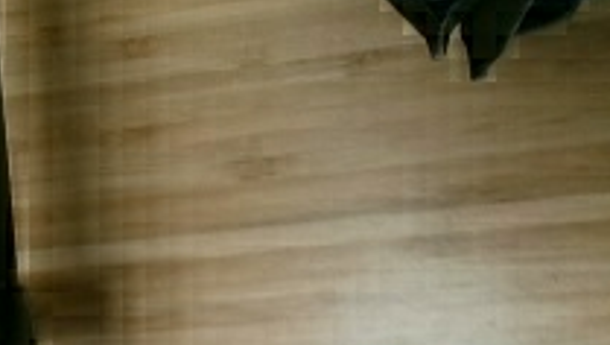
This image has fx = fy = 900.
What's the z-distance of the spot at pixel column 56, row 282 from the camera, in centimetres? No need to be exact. 29 cm
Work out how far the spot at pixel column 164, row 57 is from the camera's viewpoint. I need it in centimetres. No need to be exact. 29 cm
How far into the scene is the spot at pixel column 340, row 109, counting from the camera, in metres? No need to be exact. 0.28 m
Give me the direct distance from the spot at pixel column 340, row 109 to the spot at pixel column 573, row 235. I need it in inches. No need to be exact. 3 in
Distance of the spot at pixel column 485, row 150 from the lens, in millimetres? 271 mm
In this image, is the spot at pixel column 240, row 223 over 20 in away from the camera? no
